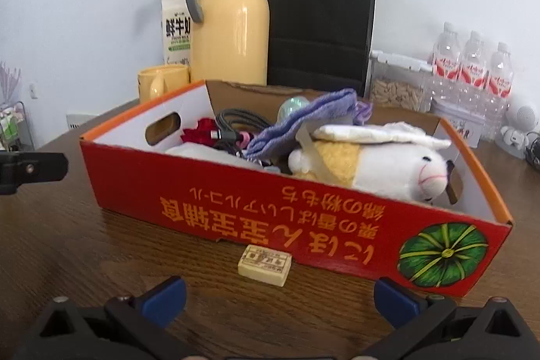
Given a maximum jaw aperture of 15 mm, is the cream-coloured block @ <264, 265> narrow enough to be grasped between the jaws? (yes/no) Answer: no
Going by the image alone, is the purple cloth @ <300, 120> on the right or the left of the white plush toy? Answer: left
Taking the white plush toy as the fixed target, in which direction, right or left, must the red cardboard box @ <265, 218> travel within the frame? Answer: right
